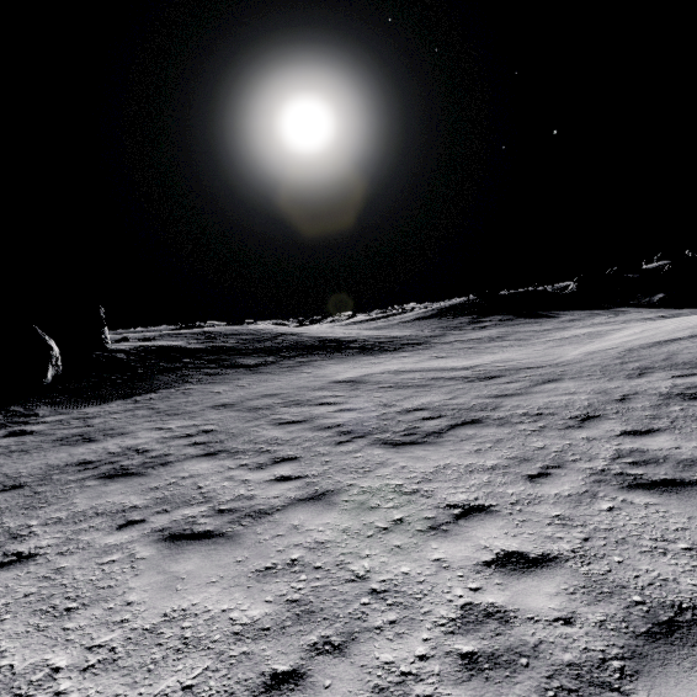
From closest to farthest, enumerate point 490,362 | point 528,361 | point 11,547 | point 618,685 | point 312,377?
point 618,685, point 11,547, point 528,361, point 490,362, point 312,377

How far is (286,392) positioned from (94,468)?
23.2 ft

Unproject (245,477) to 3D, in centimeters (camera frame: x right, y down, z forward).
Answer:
(-185, 234, 707)

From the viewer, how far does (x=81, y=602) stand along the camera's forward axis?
3.93 m

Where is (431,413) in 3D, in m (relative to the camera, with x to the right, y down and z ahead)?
(2.10, 1.66, 9.91)

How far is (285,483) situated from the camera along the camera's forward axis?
652 cm

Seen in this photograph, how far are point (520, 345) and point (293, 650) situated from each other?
1931 centimetres

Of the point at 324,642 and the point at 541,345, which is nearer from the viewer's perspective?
the point at 324,642

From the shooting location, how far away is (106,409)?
618 inches

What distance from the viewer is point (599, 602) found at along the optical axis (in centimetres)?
299

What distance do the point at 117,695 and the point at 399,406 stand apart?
346 inches

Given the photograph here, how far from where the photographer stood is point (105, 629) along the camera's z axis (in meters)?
3.47

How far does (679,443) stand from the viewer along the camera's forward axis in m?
5.68

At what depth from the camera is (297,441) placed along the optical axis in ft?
29.5

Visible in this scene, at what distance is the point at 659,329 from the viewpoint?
15688 millimetres

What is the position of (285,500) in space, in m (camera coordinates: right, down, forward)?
(-0.94, 2.27, 5.80)

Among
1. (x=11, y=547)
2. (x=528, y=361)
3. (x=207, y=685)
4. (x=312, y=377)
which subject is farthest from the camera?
(x=312, y=377)

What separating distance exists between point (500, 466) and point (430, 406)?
15.1 feet

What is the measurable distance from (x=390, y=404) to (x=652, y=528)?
774 cm

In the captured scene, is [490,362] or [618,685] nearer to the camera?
[618,685]

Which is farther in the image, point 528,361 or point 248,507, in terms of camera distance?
point 528,361

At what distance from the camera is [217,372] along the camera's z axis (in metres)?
20.7

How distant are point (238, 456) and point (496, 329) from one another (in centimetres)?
2402
